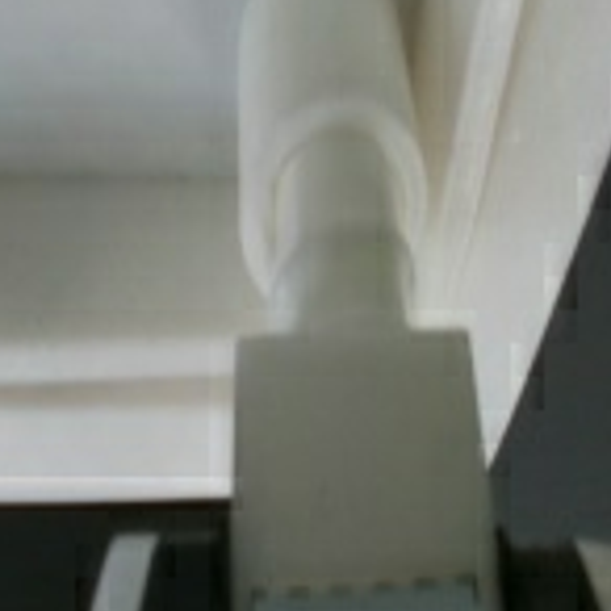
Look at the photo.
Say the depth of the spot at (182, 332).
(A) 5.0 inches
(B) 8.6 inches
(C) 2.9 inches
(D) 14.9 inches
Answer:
(A) 5.0 inches
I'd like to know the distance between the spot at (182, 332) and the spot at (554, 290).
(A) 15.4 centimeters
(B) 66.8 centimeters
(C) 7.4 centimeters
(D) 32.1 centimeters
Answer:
(C) 7.4 centimeters
